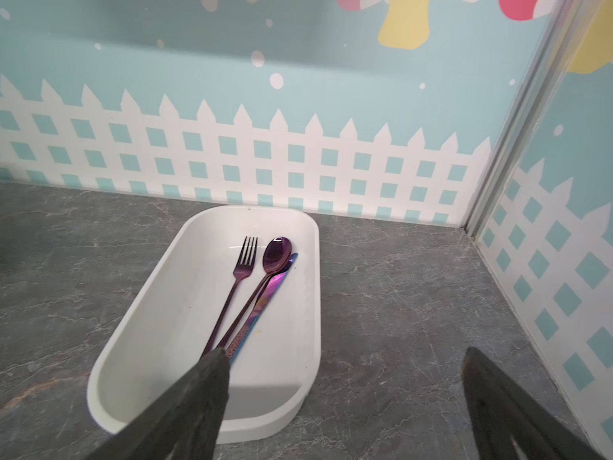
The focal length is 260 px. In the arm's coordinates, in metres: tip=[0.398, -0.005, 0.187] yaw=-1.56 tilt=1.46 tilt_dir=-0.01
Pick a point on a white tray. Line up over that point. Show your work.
White tray: at (262, 429)
Spot straight below the gripper: below the image
Gap right in the image: about -0.044 m
Gap up in the image: about 0.028 m
Image right, in the arm's axes = (cos(yaw), sin(yaw)) = (cos(-1.56), sin(-1.56)) = (0.011, -1.000)
Image up, in the arm's axes = (-sin(yaw), cos(yaw)) = (1.000, 0.011)
Move = gap right * image right + gap up * image up = -0.044 * (0.011, -1.000) + 0.028 * (1.000, 0.011) = (0.028, 0.044) m
Goal = tip + move = (0.398, -0.005) + (0.028, 0.044) = (0.426, 0.039) m
Length of the move = sqrt(0.028^2 + 0.044^2) = 0.052 m
Lined up to begin with (within 0.02 m)? 0.052 >= 0.02, so no
